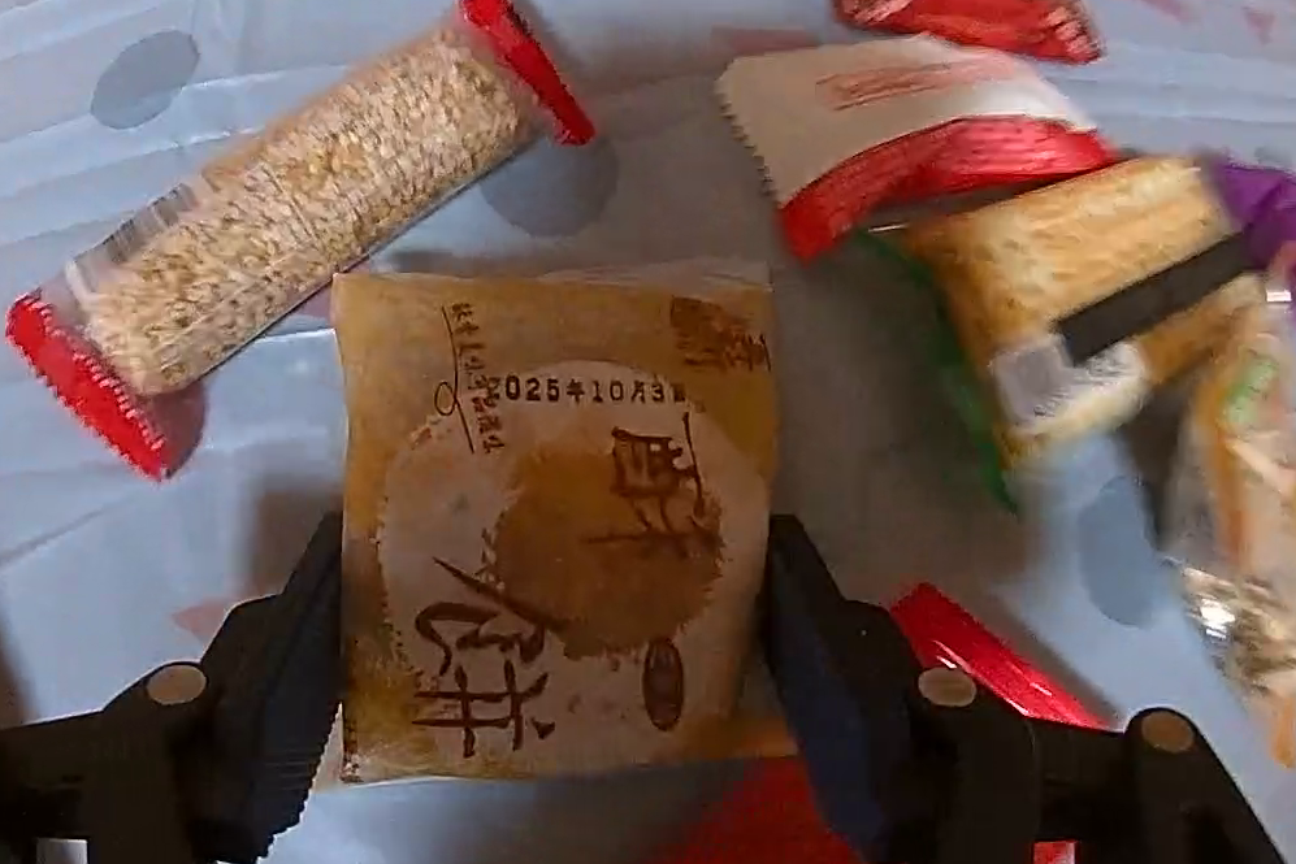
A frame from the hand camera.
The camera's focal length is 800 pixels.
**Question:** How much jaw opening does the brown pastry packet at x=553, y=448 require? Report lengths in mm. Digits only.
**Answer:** 57

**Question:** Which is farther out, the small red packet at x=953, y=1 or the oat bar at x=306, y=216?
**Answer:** small red packet

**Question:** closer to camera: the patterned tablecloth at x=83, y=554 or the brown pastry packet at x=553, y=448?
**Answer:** brown pastry packet

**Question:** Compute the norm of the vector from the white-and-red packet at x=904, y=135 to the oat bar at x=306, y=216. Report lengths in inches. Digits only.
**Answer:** 4.4

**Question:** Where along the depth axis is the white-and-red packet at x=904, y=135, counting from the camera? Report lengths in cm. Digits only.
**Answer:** 14.2

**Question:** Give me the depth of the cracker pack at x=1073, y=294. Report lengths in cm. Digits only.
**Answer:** 12.6

